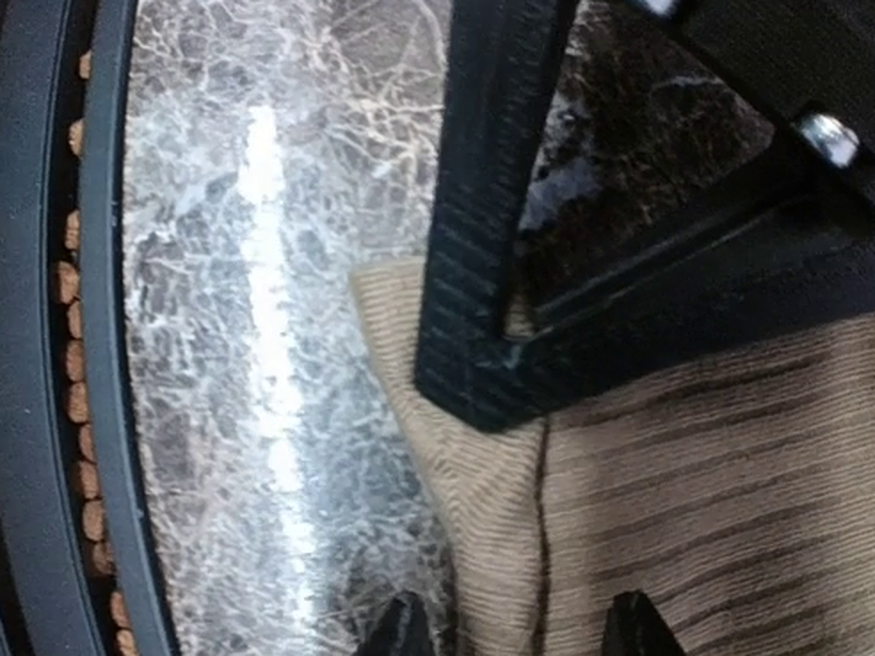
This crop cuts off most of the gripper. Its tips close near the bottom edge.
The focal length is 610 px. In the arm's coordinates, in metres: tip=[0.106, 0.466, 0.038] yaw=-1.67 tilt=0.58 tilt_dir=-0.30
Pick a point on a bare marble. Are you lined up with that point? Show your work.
Bare marble: pixel (285, 104)
Going straight down, the gripper lands at: (507, 586)
Offset right in the picture ≈ -0.041 m
Offset up in the picture ≈ 0.086 m
Picture right, in the arm's axes = (cos(yaw), sin(yaw)) = (cos(-1.67), sin(-1.67)) = (-0.099, -0.995)
Picture up, in the arm's axes = (-sin(yaw), cos(yaw)) = (0.995, -0.099)
Move = offset right * picture right + offset up * picture up = -0.041 * (-0.099, -0.995) + 0.086 * (0.995, -0.099) = (0.090, 0.032) m
Target = tip + move = (0.106, 0.466) + (0.090, 0.032) = (0.196, 0.498) m
Length of the move = sqrt(0.090^2 + 0.032^2) = 0.096 m
Lined up (within 0.02 m)? 0.096 >= 0.02, so no
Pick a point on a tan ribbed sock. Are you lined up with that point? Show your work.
Tan ribbed sock: pixel (810, 495)
Going straight down, the gripper lands at: (507, 586)
Offset right in the picture ≈ 0.059 m
Offset up in the picture ≈ 0.013 m
Picture right, in the arm's axes = (cos(yaw), sin(yaw)) = (cos(-1.67), sin(-1.67)) = (-0.099, -0.995)
Picture up, in the arm's axes = (-sin(yaw), cos(yaw)) = (0.995, -0.099)
Move = offset right * picture right + offset up * picture up = 0.059 * (-0.099, -0.995) + 0.013 * (0.995, -0.099) = (0.007, -0.060) m
Target = tip + move = (0.106, 0.466) + (0.007, -0.060) = (0.113, 0.406) m
Length of the move = sqrt(0.007^2 + (-0.060)^2) = 0.060 m
Lined up (within 0.02 m)? 0.060 >= 0.02, so no
